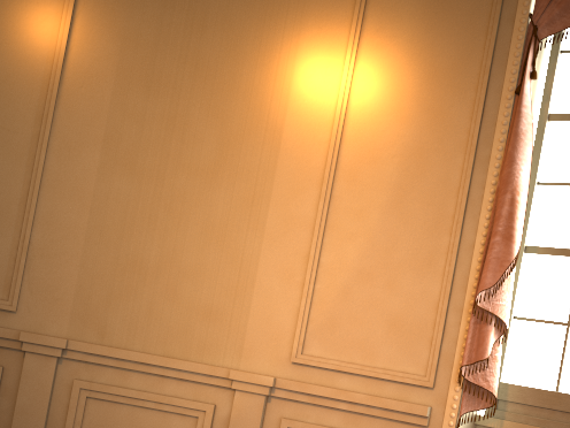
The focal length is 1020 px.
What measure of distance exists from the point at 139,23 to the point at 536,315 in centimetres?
235

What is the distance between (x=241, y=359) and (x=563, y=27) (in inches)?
82.4

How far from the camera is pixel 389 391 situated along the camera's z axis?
15.0ft

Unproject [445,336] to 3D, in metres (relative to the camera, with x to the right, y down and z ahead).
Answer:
(0.72, 0.54, 4.50)

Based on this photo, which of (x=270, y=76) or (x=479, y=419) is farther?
(x=270, y=76)

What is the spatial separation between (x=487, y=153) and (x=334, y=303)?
974 millimetres

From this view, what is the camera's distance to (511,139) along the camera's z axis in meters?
4.43

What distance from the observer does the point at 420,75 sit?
481 cm

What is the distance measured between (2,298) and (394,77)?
83.3 inches

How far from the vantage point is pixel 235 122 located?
501 centimetres

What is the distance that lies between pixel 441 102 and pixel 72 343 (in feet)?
6.75

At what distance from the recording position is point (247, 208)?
4.93 m

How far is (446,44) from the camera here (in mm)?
4791

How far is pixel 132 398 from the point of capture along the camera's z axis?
190 inches

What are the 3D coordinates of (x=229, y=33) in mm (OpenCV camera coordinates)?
(-263, -856, 5082)

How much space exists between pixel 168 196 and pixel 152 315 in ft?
1.90

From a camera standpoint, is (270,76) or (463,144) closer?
(463,144)

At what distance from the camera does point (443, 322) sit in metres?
4.50

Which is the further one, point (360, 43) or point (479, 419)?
point (360, 43)

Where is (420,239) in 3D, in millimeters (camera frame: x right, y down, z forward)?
(617, 117, 4653)

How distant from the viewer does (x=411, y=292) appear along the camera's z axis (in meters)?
4.61
